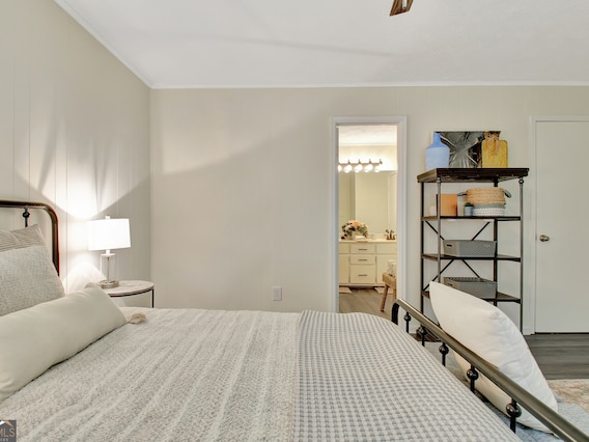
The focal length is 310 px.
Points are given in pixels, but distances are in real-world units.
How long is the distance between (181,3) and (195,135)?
128cm

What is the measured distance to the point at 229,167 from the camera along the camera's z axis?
10.1ft

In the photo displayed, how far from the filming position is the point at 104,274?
7.44 ft

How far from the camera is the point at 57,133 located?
71.7 inches

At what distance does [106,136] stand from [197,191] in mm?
951

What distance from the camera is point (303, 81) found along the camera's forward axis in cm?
303

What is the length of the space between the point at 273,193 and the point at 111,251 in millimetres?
1511

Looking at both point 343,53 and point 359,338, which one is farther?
point 343,53

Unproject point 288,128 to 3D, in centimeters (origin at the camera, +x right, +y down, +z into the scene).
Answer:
(-6, -92, 308)

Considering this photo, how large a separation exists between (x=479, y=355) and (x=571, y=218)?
296cm

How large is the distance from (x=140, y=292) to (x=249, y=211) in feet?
4.41

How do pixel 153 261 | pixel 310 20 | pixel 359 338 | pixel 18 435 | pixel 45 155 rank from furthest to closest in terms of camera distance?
pixel 153 261
pixel 310 20
pixel 45 155
pixel 359 338
pixel 18 435

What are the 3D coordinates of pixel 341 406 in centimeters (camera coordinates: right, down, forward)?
(12, 49, 83)

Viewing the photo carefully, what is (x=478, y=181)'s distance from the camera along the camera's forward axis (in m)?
3.06

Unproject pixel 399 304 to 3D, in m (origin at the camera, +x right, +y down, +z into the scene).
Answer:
(0.55, 0.44, 1.65)

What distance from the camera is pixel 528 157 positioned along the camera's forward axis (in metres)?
3.11

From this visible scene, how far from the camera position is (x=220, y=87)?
305 cm

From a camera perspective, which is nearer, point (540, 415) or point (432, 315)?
point (540, 415)

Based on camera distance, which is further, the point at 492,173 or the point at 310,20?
the point at 492,173

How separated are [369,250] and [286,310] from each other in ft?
8.47

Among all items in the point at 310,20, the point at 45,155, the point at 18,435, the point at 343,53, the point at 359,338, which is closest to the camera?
the point at 18,435

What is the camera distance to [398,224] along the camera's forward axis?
3.10 m

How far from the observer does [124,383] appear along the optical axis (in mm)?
921
